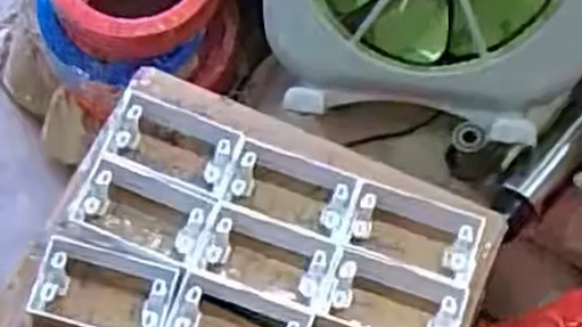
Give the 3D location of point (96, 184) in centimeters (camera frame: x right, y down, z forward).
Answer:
(-18.6, 1.9, 80.4)

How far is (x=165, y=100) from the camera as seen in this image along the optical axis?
0.896m

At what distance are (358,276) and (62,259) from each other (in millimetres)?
280

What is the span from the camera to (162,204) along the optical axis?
825mm

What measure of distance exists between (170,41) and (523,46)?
1.266 ft

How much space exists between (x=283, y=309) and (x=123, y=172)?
0.663ft

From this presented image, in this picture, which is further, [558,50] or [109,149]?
[558,50]

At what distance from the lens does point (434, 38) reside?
0.981m

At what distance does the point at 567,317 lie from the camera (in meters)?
0.865

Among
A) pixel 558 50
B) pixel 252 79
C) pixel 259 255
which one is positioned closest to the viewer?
pixel 259 255

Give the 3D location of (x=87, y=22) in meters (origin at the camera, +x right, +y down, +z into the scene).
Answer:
(-0.231, -0.160, 0.960)

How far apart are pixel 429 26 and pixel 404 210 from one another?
0.243m

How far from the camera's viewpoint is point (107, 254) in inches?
30.53

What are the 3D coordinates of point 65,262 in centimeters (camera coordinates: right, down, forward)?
(-20.8, 9.1, 77.1)

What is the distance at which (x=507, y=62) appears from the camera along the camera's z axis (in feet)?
3.131

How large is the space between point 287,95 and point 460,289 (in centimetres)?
30.0

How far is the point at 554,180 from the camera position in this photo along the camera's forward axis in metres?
0.961

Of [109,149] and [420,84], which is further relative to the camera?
[420,84]

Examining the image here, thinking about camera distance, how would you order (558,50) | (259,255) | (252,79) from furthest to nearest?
(252,79)
(558,50)
(259,255)

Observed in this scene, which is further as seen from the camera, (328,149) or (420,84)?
(420,84)

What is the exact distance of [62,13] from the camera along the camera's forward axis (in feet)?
3.195

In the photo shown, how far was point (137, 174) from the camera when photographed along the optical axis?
2.679ft

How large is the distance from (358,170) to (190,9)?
0.902 feet
